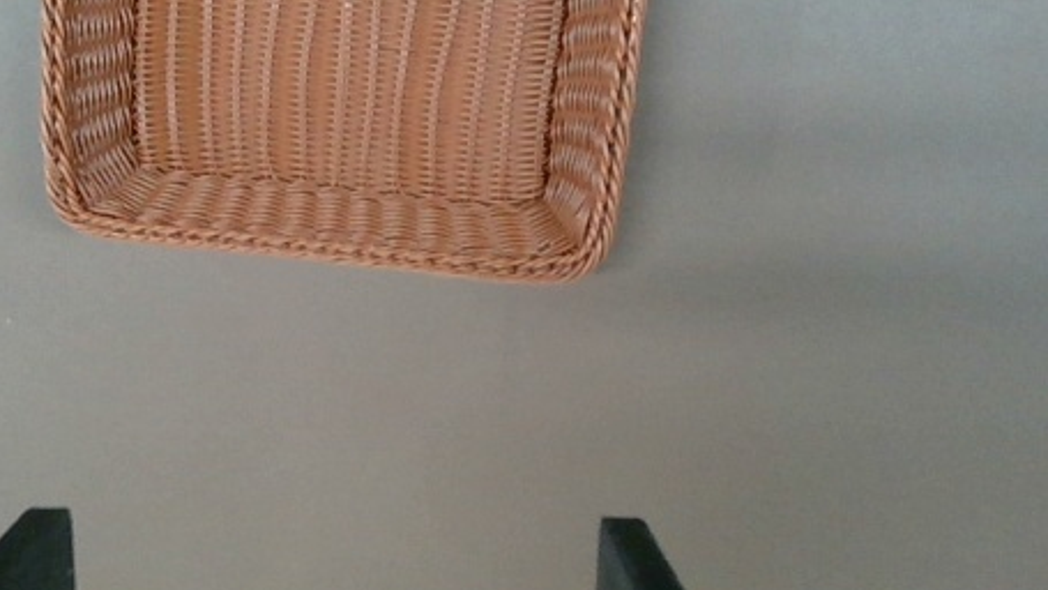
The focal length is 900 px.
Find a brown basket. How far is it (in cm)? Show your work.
Pixel: (332, 44)
Edge pixels: (43, 19), (635, 72)
Apparent size = sqrt((635 - 43)**2 + (72 - 19)**2) = 594 px
True size ~ 34.4 cm
Depth = focal length * true size / apparent size = 900 * 34.4 / 594 = 52.1 cm
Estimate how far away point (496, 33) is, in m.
0.56
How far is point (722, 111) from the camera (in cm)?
57.0
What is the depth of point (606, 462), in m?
0.62
